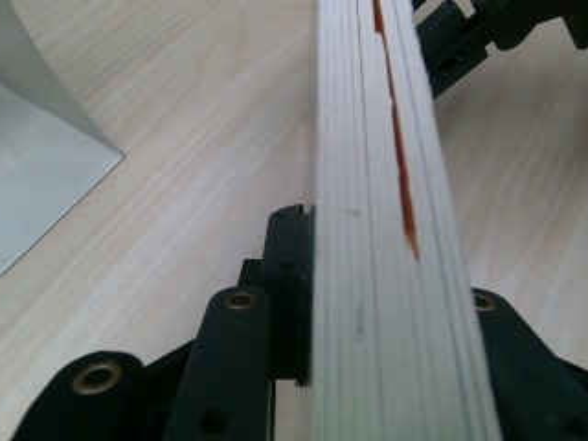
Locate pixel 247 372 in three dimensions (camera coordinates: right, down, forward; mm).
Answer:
(-7, 22, 59)

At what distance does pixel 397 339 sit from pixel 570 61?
0.912ft

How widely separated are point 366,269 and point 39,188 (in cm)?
19.5

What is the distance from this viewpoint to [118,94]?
9.10 inches

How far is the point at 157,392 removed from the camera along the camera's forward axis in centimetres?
6.7

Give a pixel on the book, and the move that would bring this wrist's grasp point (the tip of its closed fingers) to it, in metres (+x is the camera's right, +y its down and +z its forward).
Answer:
(388,182), offset (0.005, -0.014, -0.042)

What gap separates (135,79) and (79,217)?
0.09 meters

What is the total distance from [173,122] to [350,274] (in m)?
0.19

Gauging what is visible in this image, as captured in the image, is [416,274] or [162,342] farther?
[162,342]

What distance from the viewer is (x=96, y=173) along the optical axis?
20.2 centimetres

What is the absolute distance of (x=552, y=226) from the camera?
19.0 cm

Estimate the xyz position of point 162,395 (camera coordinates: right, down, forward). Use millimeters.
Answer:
(-22, 30, 68)

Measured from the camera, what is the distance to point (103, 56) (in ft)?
0.81

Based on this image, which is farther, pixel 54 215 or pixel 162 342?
pixel 54 215

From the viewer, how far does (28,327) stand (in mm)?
165

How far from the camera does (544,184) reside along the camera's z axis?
20.2 centimetres

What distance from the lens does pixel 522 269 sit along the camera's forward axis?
179mm
